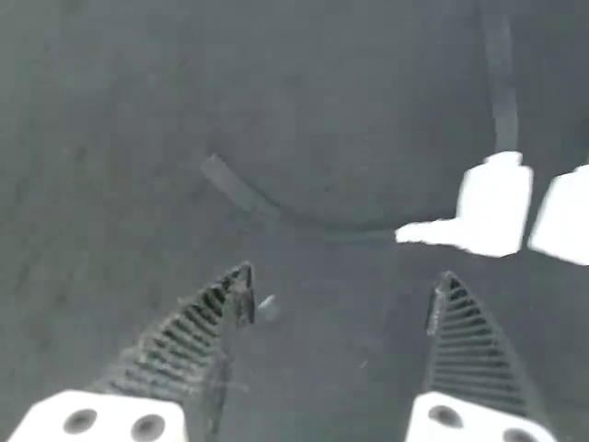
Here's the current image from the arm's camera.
Query: Please tell me the depth of the point at 96,355 as seen from the camera. Report lengths in cm. Number only.
Result: 26.4
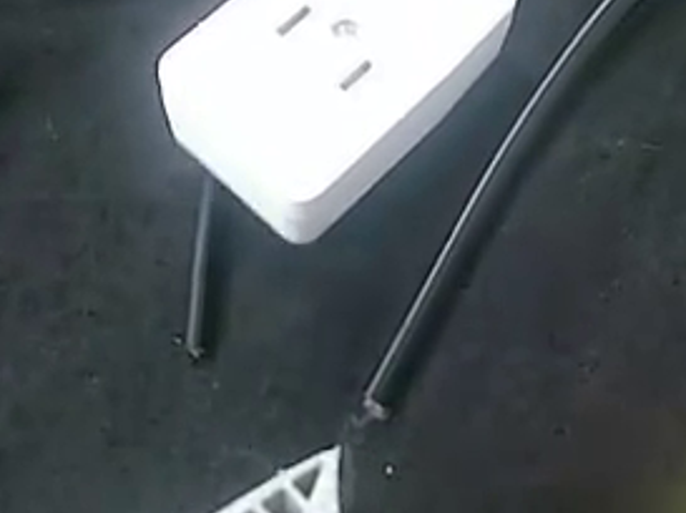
Query: Please tell me the depth of the single-outlet socket at 337,59 as seen from the camera. Report lengths in cm. Number only.
Result: 16.4
